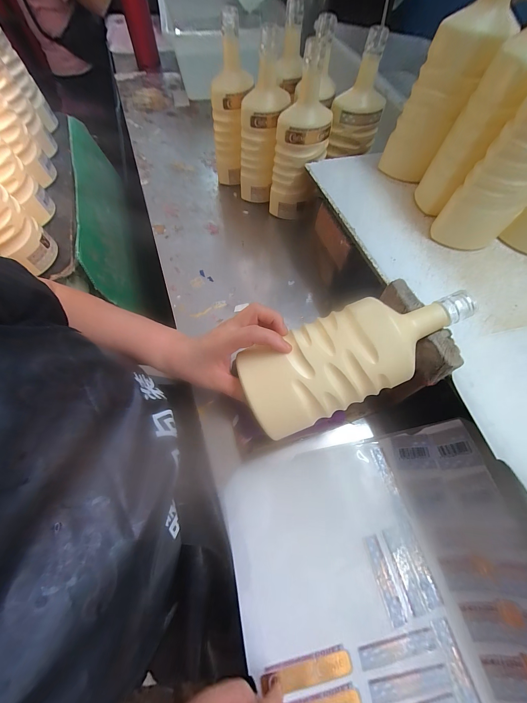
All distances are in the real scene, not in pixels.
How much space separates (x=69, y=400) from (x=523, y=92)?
0.54 m

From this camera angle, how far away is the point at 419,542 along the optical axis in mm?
322

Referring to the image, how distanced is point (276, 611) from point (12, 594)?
25.4 centimetres

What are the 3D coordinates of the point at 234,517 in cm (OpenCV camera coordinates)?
(-3.6, 20.7, 32.8)

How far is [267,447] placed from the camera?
14.56 inches

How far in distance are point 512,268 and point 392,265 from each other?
172mm

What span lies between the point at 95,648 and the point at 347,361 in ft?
0.91

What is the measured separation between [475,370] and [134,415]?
1.183 ft

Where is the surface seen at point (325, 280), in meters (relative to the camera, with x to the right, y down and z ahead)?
(0.111, -0.126, 0.471)

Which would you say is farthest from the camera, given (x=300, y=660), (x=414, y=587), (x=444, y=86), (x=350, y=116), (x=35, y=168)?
(x=35, y=168)

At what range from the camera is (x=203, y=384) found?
0.989 feet

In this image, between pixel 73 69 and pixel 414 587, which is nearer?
pixel 414 587

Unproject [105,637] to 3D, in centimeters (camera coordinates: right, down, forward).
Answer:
(-10.1, 18.4, 16.9)

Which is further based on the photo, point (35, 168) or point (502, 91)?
point (35, 168)

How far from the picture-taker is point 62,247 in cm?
49.1

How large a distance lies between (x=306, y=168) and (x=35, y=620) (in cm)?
60.0

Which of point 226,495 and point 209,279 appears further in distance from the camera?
point 209,279

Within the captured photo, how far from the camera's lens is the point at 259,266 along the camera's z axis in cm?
51.0

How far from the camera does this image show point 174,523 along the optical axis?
10.22 inches

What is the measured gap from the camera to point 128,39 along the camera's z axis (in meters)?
0.77

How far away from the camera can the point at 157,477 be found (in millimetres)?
237

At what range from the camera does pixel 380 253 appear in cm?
37.6

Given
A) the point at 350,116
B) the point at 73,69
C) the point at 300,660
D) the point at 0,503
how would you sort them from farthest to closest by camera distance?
the point at 73,69, the point at 350,116, the point at 300,660, the point at 0,503
